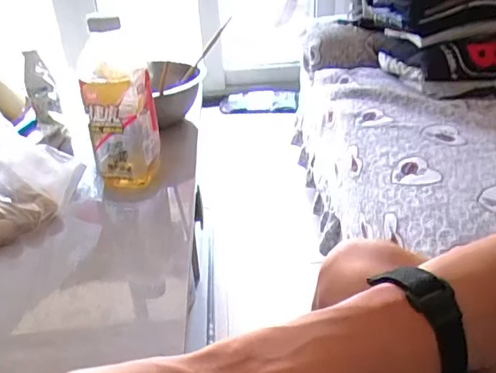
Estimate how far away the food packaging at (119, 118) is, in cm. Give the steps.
Edge pixels: (107, 64), (129, 187)
Actual size ≈ 16.6 cm
Size in pixels = √((129 - 107)² + (187 - 64)²) = 125 px
Focal length ≈ 480 px
Depth = focal length · actual size / size in pixels = 480 · 16.6 / 125 = 63.7 cm
